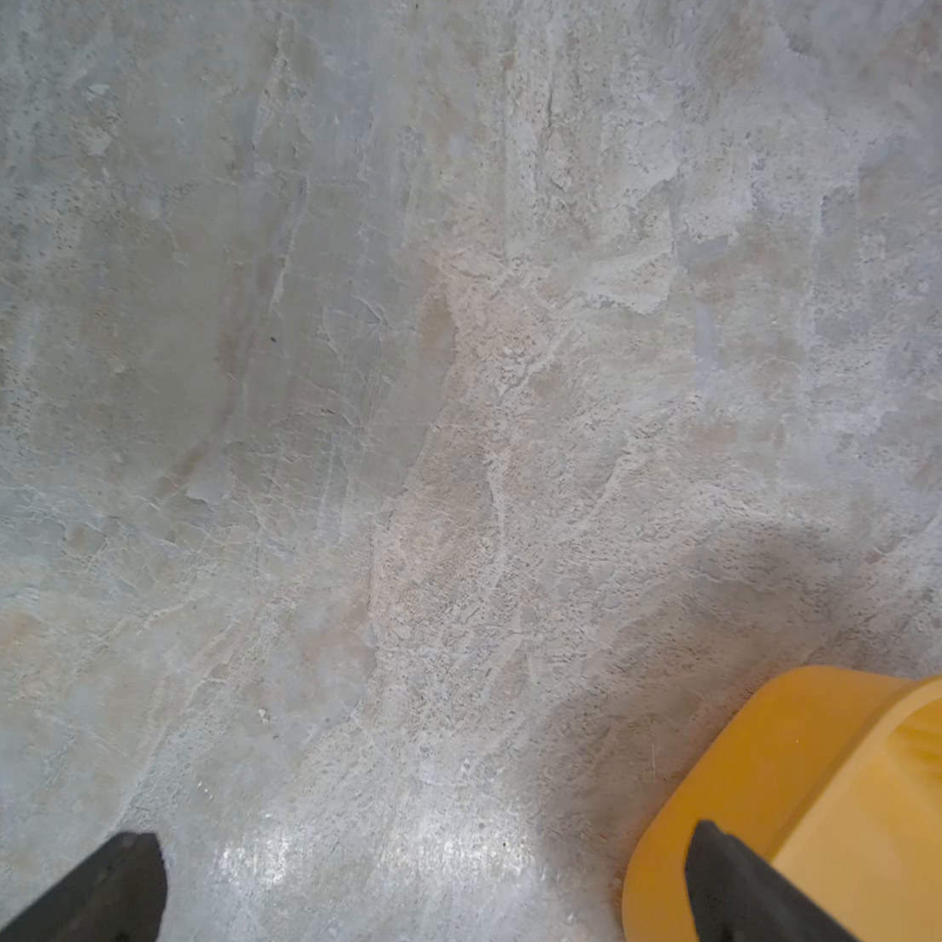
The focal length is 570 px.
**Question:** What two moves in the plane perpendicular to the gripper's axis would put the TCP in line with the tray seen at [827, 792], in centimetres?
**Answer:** right by 11.7, down by 5.4

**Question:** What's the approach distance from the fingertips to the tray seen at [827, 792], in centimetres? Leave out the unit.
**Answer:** 5.4

